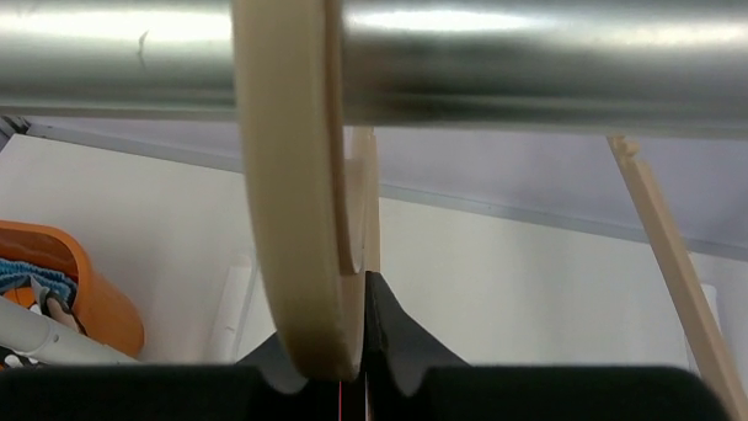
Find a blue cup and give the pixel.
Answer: I can't tell, because I don't see any blue cup.
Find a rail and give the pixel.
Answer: 551,42
